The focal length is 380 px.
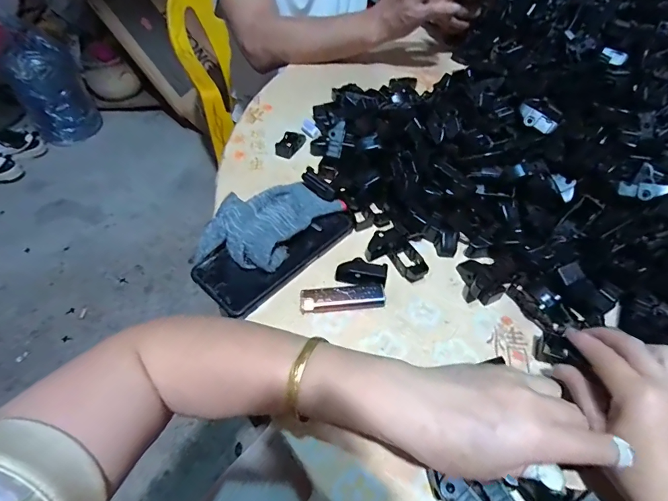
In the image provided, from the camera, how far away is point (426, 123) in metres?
0.42

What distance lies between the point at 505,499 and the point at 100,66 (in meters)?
2.50

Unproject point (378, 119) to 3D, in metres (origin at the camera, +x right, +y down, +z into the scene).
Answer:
(0.052, -0.152, 0.440)

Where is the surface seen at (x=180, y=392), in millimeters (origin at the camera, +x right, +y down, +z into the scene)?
(-102, 95, 257)

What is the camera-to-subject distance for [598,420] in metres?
0.26

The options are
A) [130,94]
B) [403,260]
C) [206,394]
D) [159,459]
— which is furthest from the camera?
[130,94]

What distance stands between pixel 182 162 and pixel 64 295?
0.71 metres

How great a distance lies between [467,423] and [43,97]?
237.7cm

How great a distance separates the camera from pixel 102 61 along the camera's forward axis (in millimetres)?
2044

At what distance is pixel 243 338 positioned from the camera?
26.9cm

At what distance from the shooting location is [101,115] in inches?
81.46

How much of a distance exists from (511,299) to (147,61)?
83.14 inches

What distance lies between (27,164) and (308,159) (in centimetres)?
204.5

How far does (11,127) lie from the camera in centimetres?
206.9

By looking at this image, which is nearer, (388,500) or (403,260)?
(388,500)

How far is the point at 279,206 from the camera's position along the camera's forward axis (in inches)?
15.56

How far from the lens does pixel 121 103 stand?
2119 millimetres

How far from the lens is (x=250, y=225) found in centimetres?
37.5

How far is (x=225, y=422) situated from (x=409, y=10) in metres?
1.04

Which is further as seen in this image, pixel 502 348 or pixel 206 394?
pixel 502 348

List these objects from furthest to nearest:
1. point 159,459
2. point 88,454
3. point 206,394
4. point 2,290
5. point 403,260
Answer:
point 2,290 > point 159,459 > point 403,260 > point 206,394 > point 88,454

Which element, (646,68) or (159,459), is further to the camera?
(159,459)

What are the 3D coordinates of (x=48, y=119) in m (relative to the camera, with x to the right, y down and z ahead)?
(-1.493, -0.688, 2.022)
